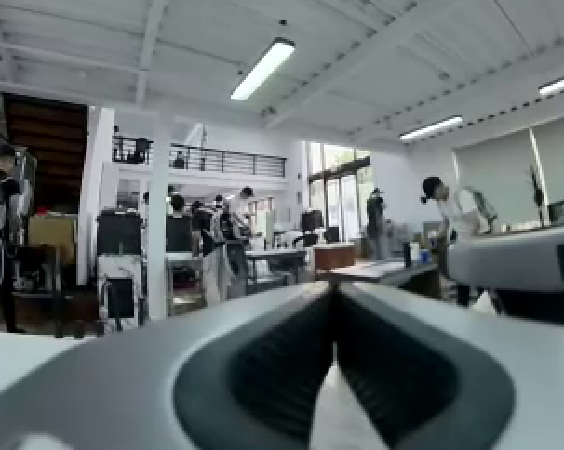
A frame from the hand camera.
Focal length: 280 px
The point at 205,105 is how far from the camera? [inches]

The camera is separated from the point at 205,105 by 142.3 in.

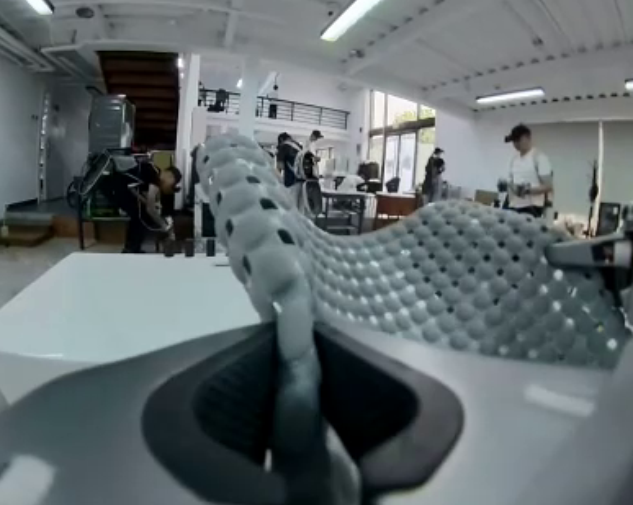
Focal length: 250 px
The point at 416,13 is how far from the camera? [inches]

The camera is separated from the point at 416,13 by 68.9 in.

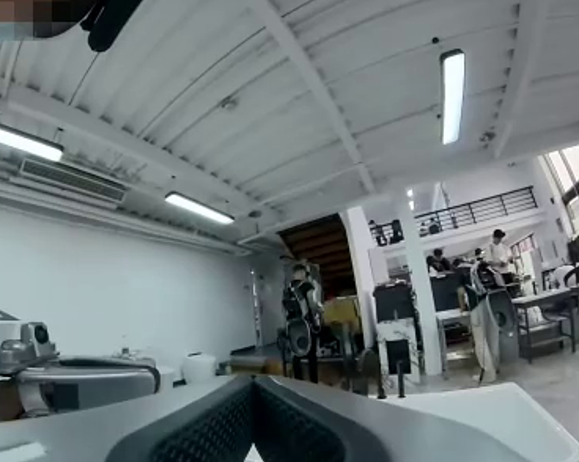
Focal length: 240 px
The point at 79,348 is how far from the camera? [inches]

The camera is separated from the point at 79,348 by 78.6 in.

